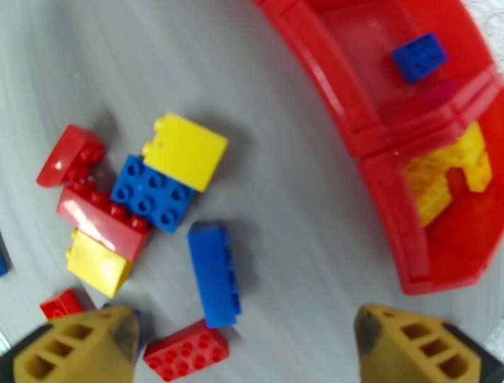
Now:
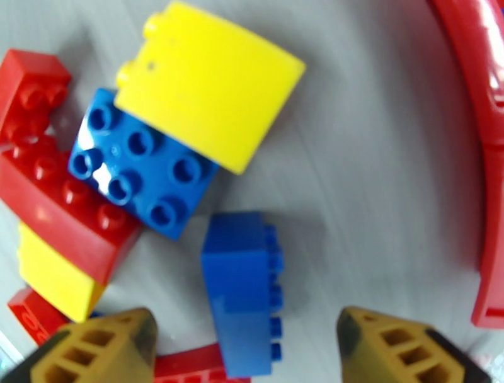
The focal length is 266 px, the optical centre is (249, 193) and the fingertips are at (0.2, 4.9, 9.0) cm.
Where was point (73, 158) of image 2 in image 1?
[115, 191]
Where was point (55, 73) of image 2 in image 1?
[97, 142]
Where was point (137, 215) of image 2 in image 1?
[152, 220]
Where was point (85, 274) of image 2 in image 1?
[120, 256]
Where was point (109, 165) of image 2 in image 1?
[137, 195]
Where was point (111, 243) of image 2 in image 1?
[139, 233]
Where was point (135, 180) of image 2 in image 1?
[151, 202]
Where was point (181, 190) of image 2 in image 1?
[175, 205]
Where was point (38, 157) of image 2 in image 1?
[91, 190]
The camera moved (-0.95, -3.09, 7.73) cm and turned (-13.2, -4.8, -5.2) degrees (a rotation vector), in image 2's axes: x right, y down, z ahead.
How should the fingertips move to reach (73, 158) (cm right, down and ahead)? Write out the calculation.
Same point in image 1: (115, 191)
Lens distortion: too large to triangulate
Estimated depth ≈ 7.1 cm
Right of the camera ≈ -5.8 cm
Down from the camera ≈ -1.1 cm
Offset = (right, down, depth) - fingertips = (-5.8, -1.1, 7.1) - (0.2, 4.9, 9.0) = (-6.0, -6.0, -1.9) cm
If I closed now, would that point be between the fingertips? no
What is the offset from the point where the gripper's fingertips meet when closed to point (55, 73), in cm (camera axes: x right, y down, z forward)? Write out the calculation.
Same point in image 1: (97, 142)
Lens distortion: too large to triangulate
Estimated depth ≈ 7.2 cm
Right of the camera ≈ -7.7 cm
Down from the camera ≈ -4.7 cm
Offset = (right, down, depth) - fingertips = (-7.7, -4.7, 7.2) - (0.2, 4.9, 9.0) = (-7.9, -9.6, -1.8) cm
If I closed now, would that point be between the fingertips? no
